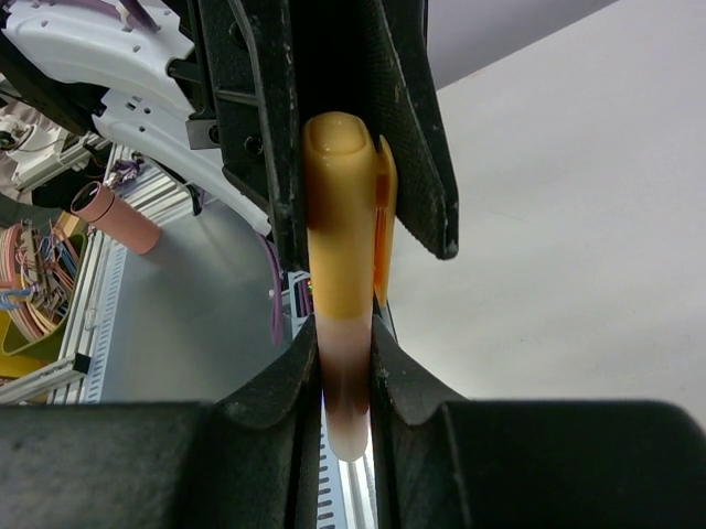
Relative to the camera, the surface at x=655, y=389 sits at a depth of 35.9 cm.
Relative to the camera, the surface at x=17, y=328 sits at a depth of 126.6 cm.
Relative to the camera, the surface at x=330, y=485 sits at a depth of 43.7 cm.
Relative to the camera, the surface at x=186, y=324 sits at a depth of 64.8 cm.
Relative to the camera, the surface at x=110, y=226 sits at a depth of 72.1 cm.
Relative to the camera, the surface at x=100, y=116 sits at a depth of 39.1 cm.
